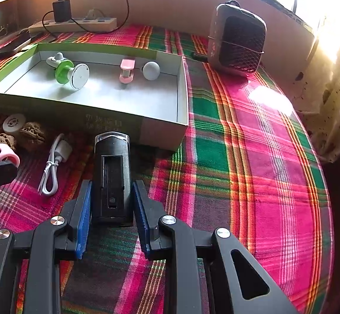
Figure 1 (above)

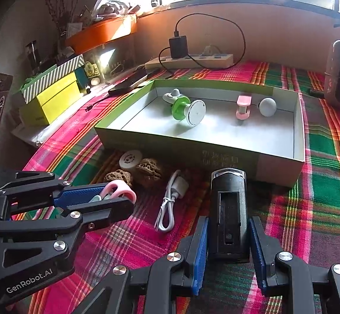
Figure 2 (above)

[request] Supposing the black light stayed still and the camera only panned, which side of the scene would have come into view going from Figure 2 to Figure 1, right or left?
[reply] right
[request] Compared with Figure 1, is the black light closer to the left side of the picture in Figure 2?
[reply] no
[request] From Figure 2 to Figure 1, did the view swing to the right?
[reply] yes
